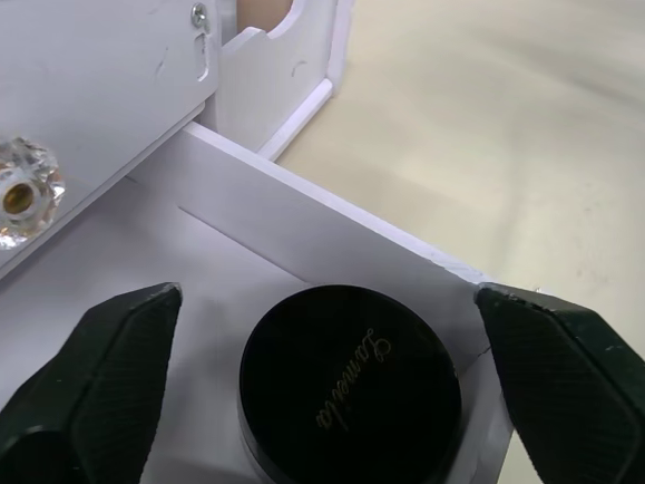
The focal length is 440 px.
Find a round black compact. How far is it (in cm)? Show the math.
Pixel: (350, 391)
Edge pixels: (240, 394), (459, 394)
Size in the image = 459 − 240 = 219 px
True size ≈ 4.3 cm
Distance from the camera = focal length × true size / size in the image = 440 × 4.3 / 219 = 8.6 cm
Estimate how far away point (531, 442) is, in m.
0.072
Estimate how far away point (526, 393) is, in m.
0.074
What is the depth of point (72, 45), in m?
0.079
